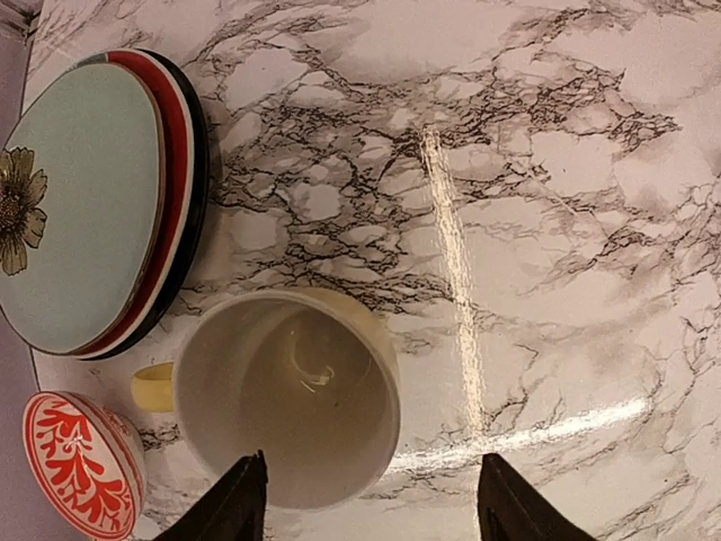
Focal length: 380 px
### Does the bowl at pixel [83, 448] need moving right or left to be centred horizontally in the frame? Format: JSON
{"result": "right"}

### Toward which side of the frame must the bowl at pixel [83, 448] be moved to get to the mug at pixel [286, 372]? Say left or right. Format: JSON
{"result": "right"}

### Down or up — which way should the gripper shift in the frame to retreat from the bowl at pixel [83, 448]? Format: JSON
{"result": "up"}

